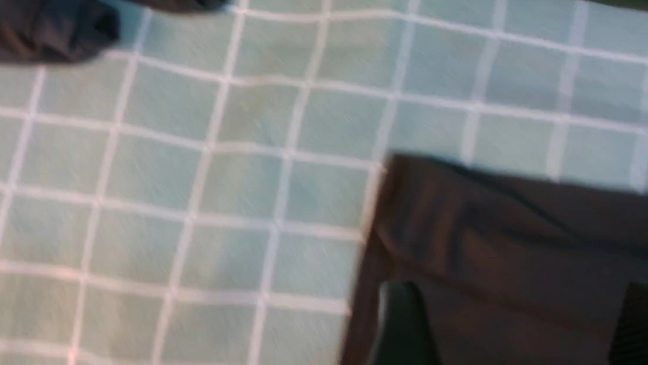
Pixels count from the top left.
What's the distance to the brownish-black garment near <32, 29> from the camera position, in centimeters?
23.2
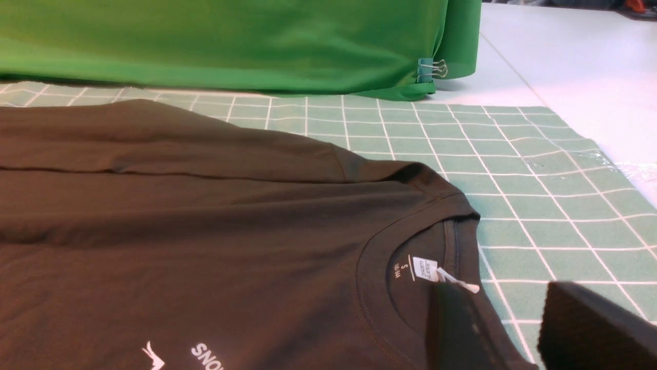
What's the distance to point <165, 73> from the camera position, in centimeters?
63.7
